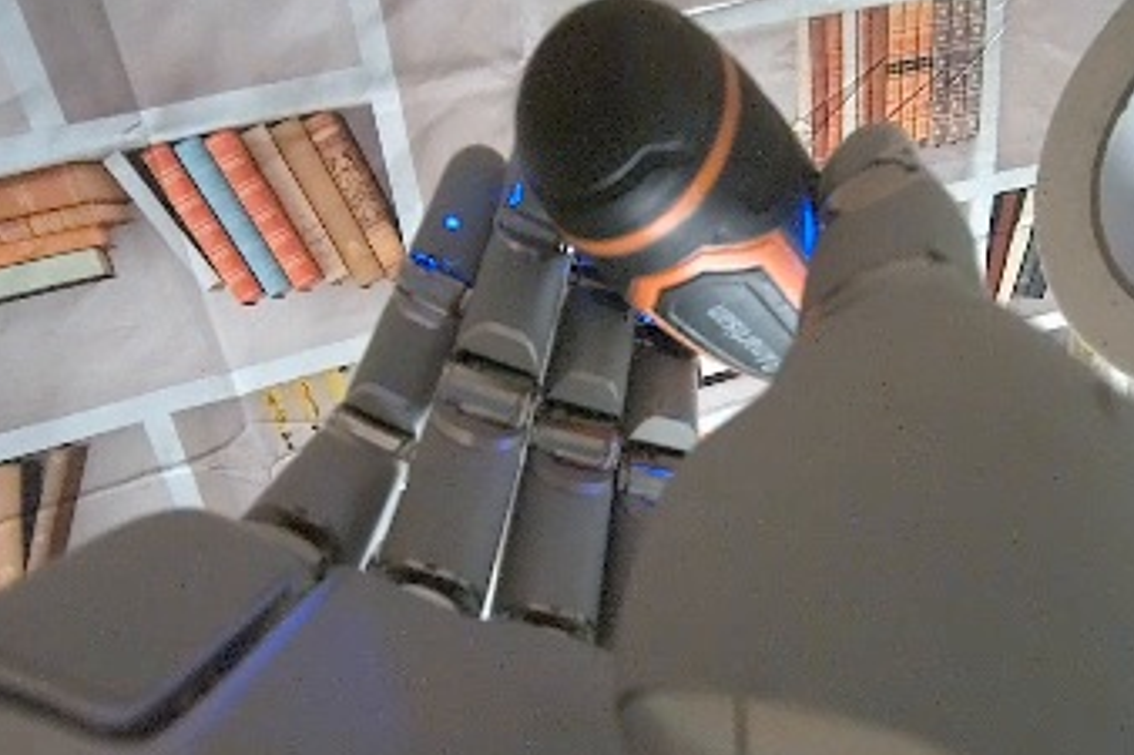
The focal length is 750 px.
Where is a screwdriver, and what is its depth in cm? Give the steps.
Position in the image: (672, 172)
Edge pixels: (592, 263), (771, 101)
Size in pixels = sqrt((771 - 592)^2 + (263 - 101)^2) = 241 px
Physical size: about 3.5 cm
Depth = focal length * physical size / size in pixels = 750 * 3.5 / 241 = 10.9 cm
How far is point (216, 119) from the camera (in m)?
0.461
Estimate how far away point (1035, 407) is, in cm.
6.1
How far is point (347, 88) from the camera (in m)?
0.479
